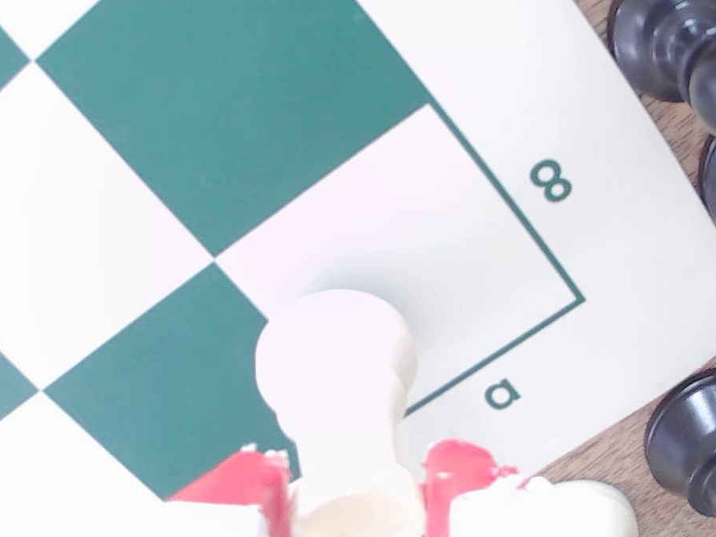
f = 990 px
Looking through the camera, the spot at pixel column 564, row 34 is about 118 millimetres away.
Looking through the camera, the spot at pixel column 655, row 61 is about 112 millimetres away.
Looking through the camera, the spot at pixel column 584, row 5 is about 117 millimetres away.
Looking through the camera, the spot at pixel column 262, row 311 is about 137 millimetres away.
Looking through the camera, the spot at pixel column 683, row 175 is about 126 millimetres away.
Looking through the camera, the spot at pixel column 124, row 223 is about 130 millimetres away.
